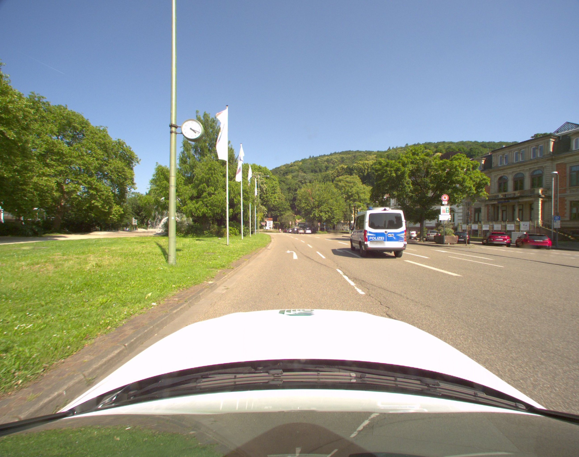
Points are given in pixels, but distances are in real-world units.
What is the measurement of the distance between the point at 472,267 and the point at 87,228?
76.0 meters

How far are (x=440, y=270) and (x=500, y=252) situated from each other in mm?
10466

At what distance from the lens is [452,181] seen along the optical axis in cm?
2011

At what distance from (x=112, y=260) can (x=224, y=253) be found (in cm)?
501

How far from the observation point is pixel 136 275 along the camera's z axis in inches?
225

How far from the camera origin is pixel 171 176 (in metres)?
7.20

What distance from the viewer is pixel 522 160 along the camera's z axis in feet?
99.3

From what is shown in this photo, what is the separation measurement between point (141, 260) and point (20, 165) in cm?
3224

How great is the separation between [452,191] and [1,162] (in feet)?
120

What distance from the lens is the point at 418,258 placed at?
10.6 metres

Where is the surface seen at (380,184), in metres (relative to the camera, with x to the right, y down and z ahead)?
(9.29, -4.52, 23.26)

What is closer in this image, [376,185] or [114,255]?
[114,255]

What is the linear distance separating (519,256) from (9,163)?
115 ft

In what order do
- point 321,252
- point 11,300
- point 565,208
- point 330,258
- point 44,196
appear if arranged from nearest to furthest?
point 11,300 < point 330,258 < point 321,252 < point 44,196 < point 565,208

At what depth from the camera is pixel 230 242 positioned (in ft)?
61.1

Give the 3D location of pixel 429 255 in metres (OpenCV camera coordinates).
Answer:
(7.43, 1.53, 11.89)

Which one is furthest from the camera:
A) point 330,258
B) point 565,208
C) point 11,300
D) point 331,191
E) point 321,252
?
point 331,191

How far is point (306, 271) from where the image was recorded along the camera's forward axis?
7612mm

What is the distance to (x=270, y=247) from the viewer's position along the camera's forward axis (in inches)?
689

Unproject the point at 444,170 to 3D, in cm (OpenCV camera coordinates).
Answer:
(1331, -498, 1911)

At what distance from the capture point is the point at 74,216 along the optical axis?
43.4 meters

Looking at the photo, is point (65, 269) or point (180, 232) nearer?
point (65, 269)

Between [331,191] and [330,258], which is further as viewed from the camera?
[331,191]
